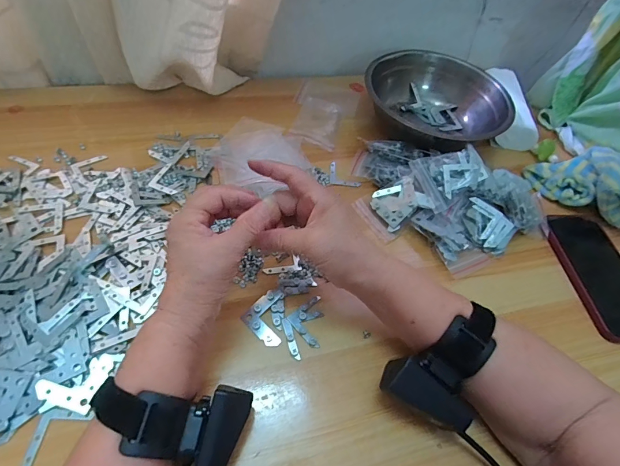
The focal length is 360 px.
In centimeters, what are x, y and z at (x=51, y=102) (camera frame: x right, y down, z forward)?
(-37.8, -19.1, 52.0)

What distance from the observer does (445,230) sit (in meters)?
0.420

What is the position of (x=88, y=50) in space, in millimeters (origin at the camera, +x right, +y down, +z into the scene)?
(-310, -255, 497)

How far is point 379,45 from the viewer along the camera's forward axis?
61.6cm

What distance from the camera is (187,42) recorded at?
43.5 cm

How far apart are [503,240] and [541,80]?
352 millimetres

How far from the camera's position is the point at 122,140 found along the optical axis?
48.2 cm

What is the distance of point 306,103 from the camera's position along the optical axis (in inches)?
22.03

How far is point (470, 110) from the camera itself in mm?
569

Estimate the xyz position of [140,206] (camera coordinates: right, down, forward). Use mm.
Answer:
(-197, -31, 414)

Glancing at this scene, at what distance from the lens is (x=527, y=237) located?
0.447m

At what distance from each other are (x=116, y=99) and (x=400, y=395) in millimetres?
552

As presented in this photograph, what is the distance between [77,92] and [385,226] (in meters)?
0.502

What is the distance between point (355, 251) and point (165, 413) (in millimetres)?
174

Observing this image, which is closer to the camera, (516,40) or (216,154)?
(216,154)

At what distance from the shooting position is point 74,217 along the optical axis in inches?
15.75

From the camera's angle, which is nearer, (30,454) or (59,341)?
(30,454)

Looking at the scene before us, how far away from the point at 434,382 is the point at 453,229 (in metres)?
0.200

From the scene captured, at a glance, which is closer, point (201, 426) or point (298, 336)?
point (201, 426)

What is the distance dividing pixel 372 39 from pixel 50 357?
623 mm

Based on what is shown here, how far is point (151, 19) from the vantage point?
0.453 m

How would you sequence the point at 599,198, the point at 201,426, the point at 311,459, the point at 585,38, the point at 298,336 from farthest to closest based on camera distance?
the point at 585,38 > the point at 599,198 > the point at 298,336 > the point at 311,459 > the point at 201,426

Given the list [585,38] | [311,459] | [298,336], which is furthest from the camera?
[585,38]
